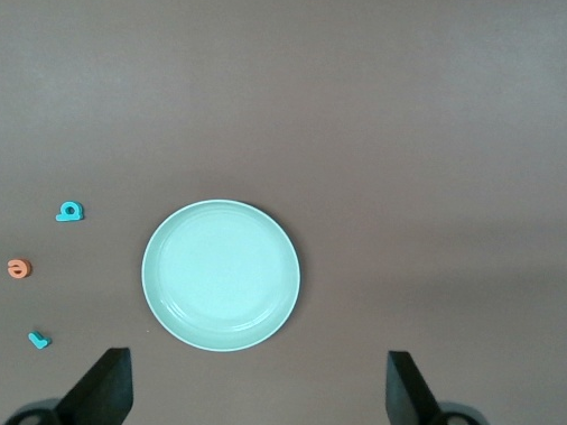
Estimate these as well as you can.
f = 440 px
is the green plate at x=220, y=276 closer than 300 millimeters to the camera no
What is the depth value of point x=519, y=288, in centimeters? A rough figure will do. 57
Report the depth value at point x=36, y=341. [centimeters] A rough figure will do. 59
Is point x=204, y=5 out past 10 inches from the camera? yes
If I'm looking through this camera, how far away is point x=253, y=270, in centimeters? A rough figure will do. 57
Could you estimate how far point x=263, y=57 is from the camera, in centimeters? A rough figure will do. 52
